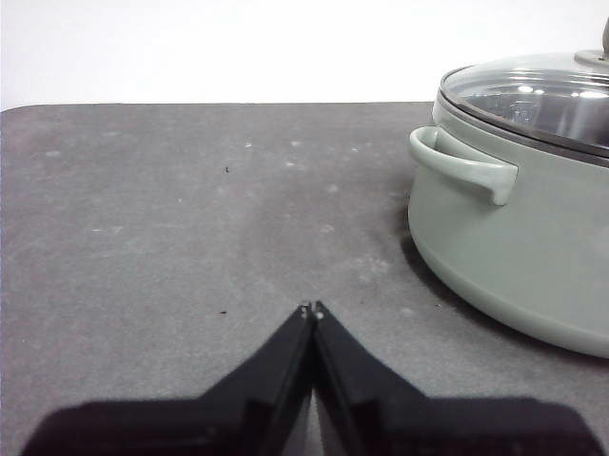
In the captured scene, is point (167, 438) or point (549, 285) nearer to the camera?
point (167, 438)

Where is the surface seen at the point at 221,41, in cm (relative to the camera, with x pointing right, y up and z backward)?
(-14.4, 30.0, -69.3)

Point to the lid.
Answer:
(533,100)

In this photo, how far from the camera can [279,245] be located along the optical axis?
371mm

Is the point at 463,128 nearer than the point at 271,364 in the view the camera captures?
No

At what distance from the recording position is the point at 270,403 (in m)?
0.07

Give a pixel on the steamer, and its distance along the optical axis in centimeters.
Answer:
(514, 238), 24.9 centimeters

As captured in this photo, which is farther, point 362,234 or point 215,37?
point 215,37

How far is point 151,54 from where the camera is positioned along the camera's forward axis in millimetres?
679

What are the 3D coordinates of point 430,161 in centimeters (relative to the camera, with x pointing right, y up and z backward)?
(6.9, 3.8, -25.0)

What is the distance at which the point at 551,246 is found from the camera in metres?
0.24

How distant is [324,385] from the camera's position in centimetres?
9.7

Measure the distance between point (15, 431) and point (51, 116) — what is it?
1.785ft

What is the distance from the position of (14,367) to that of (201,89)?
0.57 m

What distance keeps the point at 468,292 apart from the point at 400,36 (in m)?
0.60

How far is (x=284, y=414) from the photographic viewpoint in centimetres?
8.3

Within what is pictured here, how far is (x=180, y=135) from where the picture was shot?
23.27 inches

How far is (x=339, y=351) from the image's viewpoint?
9.7cm

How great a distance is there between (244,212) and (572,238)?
27.7 cm
